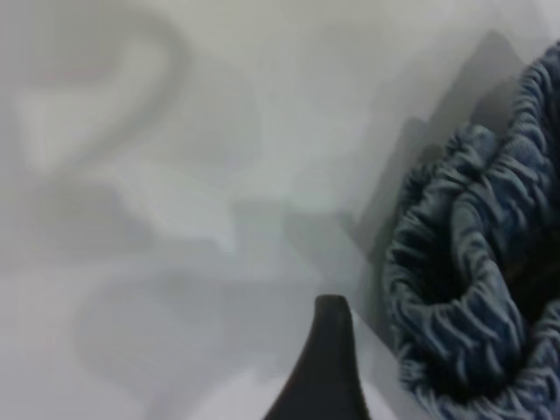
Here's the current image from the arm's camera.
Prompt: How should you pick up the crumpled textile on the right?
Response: Pinch a raised fold gently and lift slowly so it doesn't snag or slip.

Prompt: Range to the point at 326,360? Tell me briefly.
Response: The depth of the point at 326,360 is 9.7 cm.

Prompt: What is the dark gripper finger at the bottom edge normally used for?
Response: Grasping and holding things

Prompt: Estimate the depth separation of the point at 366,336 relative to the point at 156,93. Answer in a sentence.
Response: Relative to the camera, the point at 366,336 is deeper than the point at 156,93 by 5.3 cm.

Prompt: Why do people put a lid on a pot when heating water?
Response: A lid traps heat and steam, so the water boils faster.

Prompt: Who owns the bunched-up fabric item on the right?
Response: Can't tell from the photo

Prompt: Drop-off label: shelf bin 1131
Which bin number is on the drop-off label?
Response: Bin 1131

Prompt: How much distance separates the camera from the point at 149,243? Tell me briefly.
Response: The point at 149,243 sits 14.3 cm from the camera.

